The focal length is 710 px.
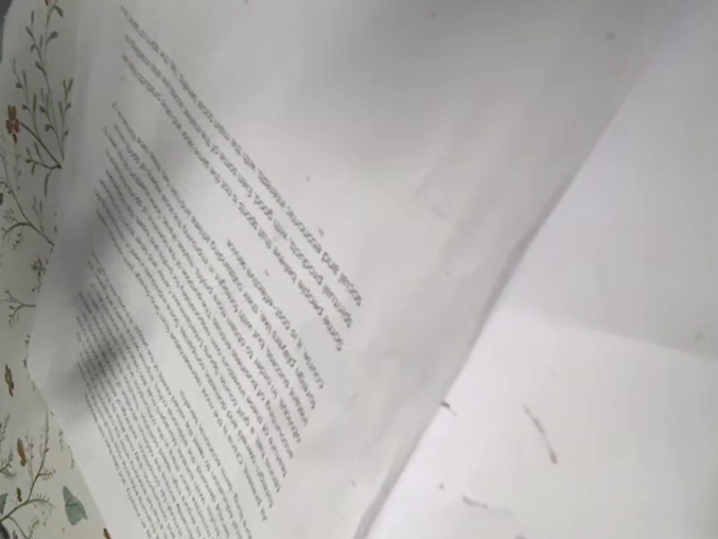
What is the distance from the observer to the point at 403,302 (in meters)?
0.153

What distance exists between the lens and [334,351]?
0.174 metres

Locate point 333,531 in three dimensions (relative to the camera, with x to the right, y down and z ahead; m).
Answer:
(-0.007, 0.063, 0.183)

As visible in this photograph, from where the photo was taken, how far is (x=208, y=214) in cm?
21.3

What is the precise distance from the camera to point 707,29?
10.1 cm

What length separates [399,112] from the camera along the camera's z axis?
148mm

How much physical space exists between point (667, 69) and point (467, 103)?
1.48 inches

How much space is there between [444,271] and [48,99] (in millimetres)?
232

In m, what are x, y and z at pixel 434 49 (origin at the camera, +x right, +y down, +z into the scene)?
(0.014, -0.040, 0.138)

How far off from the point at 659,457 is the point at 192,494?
0.568 feet

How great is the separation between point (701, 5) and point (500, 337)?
61 millimetres

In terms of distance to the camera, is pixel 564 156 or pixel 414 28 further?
pixel 414 28

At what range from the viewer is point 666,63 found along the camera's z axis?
0.346 feet

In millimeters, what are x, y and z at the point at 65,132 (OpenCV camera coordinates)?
(-123, -54, 294)

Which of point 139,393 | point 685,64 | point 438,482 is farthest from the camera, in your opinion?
point 139,393

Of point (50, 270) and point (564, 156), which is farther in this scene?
point (50, 270)

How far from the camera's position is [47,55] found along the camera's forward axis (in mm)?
298

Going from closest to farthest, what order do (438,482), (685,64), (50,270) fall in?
(685,64) → (438,482) → (50,270)

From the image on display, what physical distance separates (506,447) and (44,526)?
340 mm

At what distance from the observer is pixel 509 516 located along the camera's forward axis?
5.47 inches

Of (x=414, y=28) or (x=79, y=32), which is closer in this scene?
(x=414, y=28)

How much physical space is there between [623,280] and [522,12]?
46 millimetres

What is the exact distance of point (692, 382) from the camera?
109 mm
